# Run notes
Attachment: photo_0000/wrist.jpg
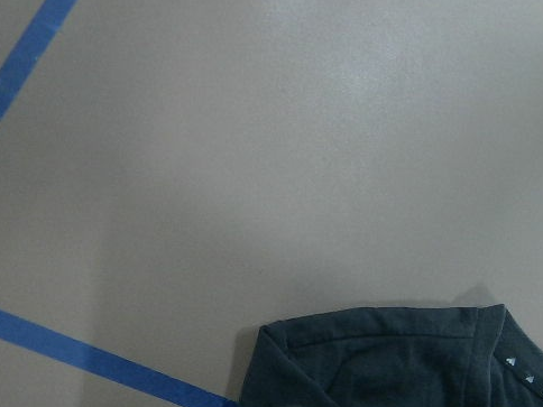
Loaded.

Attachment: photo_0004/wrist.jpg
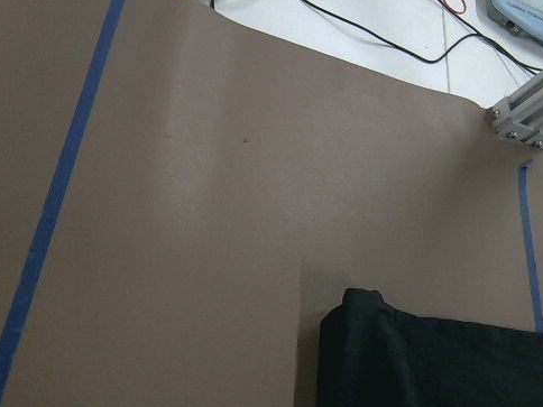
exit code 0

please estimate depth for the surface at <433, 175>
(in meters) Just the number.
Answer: 0.467
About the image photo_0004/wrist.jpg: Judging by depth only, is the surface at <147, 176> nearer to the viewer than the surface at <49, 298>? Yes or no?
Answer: No
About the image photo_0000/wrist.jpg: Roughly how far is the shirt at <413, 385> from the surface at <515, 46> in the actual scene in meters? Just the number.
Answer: 0.225
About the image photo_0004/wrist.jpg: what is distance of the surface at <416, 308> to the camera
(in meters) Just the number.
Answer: 0.409
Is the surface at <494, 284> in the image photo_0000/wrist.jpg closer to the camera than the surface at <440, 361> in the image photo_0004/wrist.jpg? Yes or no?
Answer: Yes
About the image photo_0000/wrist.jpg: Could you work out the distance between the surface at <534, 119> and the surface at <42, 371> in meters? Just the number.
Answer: 0.320
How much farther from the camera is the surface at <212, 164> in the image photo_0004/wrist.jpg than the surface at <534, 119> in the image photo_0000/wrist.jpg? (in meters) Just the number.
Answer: 0.052
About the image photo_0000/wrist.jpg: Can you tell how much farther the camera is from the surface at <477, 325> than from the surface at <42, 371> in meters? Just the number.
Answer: 0.086
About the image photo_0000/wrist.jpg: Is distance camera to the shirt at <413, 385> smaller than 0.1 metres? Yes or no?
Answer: No
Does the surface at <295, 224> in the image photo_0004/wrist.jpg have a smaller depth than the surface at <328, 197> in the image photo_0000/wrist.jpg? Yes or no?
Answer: No
